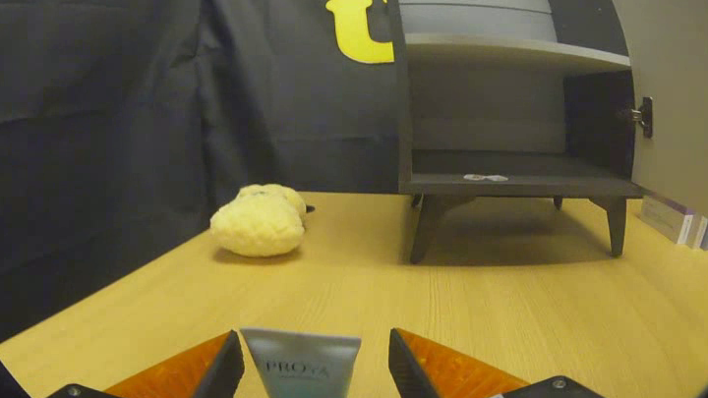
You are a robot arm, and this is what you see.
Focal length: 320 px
The camera sees pixel 184,262 at a depth of 43.5 cm.
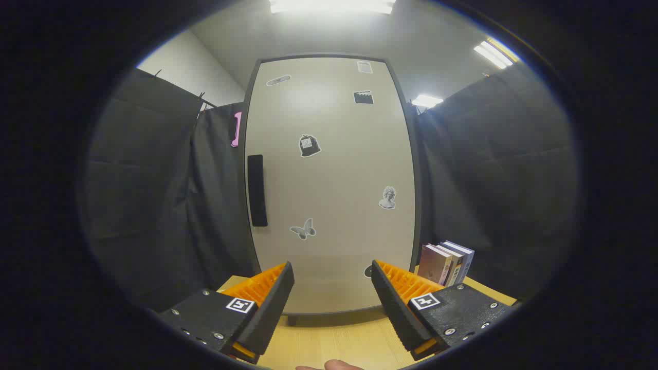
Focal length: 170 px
The camera sees pixel 339,187 at a depth of 31.5 cm.
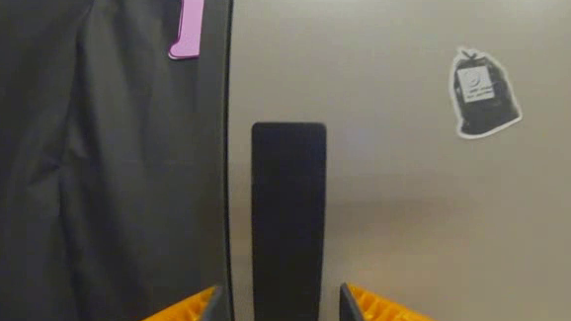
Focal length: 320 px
The camera sees pixel 27,231 at a depth of 76.2 cm.
